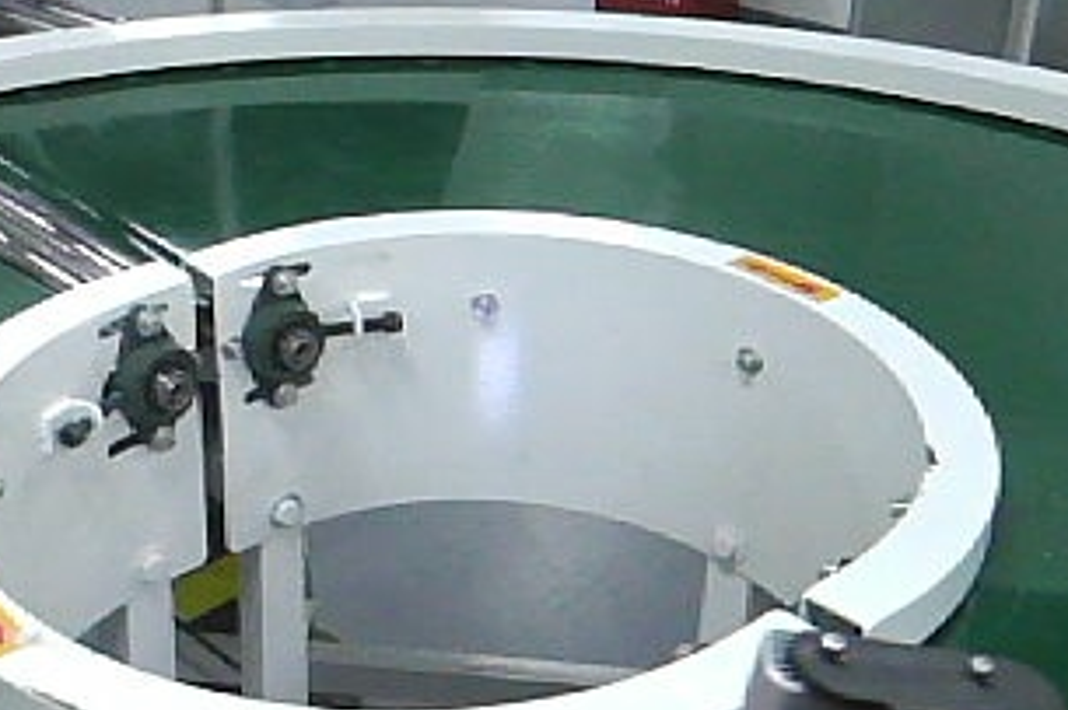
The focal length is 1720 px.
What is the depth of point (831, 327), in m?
1.115
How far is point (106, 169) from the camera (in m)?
1.452
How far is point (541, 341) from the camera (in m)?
1.272
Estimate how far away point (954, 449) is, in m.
0.967
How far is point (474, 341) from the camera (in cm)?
128.2
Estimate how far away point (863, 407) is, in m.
1.086
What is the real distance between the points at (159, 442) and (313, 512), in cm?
16.7
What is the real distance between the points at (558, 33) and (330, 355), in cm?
59.7
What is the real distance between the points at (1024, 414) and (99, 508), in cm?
60.7
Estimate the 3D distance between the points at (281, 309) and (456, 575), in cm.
115.0
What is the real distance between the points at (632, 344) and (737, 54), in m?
0.538
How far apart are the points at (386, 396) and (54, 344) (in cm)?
29.6
